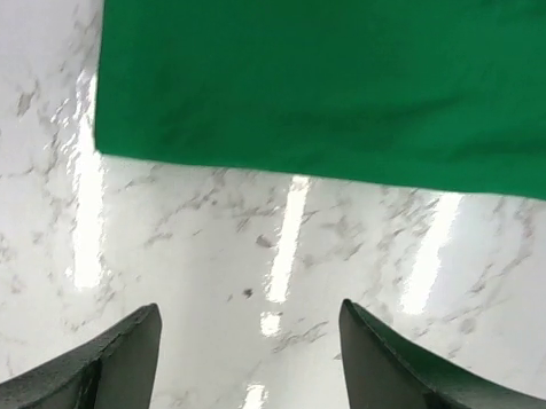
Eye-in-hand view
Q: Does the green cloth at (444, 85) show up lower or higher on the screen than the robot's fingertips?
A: Higher
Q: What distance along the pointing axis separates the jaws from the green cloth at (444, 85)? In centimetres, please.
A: 14.8cm
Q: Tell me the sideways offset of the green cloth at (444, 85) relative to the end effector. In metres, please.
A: Right by 0.107m
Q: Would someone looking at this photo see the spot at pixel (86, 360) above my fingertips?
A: No
